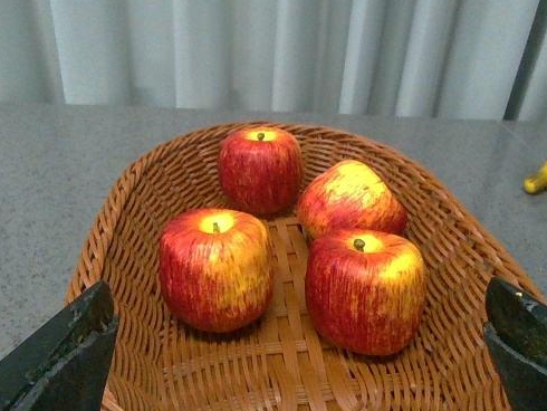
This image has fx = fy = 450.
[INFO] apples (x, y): (216, 267)
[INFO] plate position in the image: can't see any plate
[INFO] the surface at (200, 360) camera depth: 252 mm
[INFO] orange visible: false
